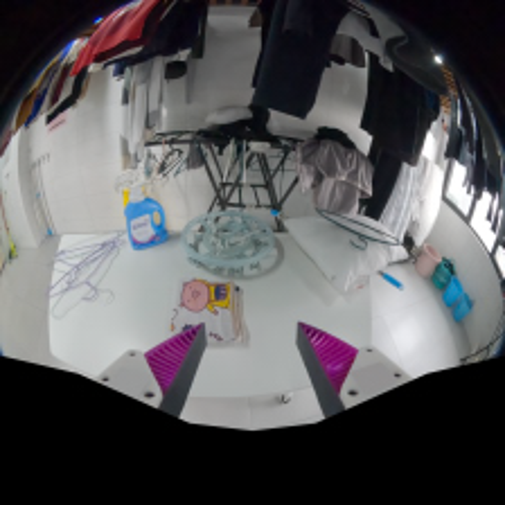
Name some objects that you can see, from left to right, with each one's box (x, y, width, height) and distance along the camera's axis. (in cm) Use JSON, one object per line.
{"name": "blue detergent bottle", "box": [124, 185, 45, 65], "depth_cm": 61.2}
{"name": "black folding rack", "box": [147, 131, 155, 101], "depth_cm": 101.2}
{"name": "round clip drying hanger", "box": [149, 133, 38, 50], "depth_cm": 94.6}
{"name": "gray jacket", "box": [295, 140, 79, 74], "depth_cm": 107.5}
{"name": "black pants", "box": [361, 140, 43, 81], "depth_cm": 111.0}

